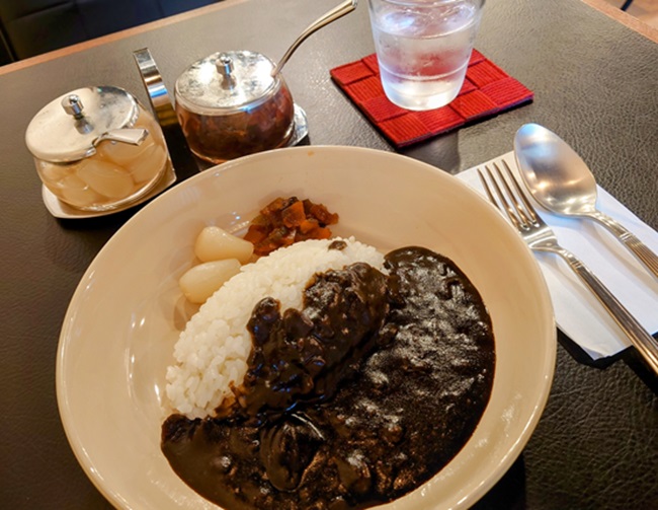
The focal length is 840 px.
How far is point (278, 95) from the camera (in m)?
0.49
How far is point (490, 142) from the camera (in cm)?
52.1
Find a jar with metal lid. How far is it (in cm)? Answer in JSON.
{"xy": [97, 148], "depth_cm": 46.2}
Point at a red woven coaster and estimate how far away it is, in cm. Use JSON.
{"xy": [437, 121], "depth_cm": 53.3}
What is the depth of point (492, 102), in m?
0.54
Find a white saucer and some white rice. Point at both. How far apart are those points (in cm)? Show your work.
White saucer: at (80, 214), depth ~ 50.0 cm
White rice: at (232, 312), depth ~ 42.4 cm
Difference in the image plane ~ 11.2 cm
Depth difference = 50.0 - 42.4 = 7.6 cm
Straight-line distance = sqrt(difference in the image plane**2 + depth difference**2) = sqrt(11.2**2 + 7.6**2) = 13.5 cm
